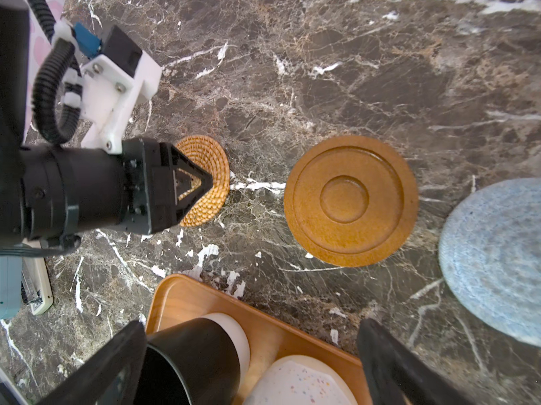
Operator: Hey, the gripper's getting a bit close to the black cup located at x=192, y=369 — which way should it scoot sideways to back off?
Robot: Right
Operator: Is the gripper's fingertip position past the black cup located at x=192, y=369 after moving 0.01 metres forward?
Robot: No
Operator: which direction does the grey-blue crocheted coaster located at x=507, y=243 need to be dragged to reach the black cup located at x=192, y=369, right or left?
Robot: Left
Operator: Should the gripper move down or up in the image to stay away from the black cup located at x=192, y=369?
Robot: Up
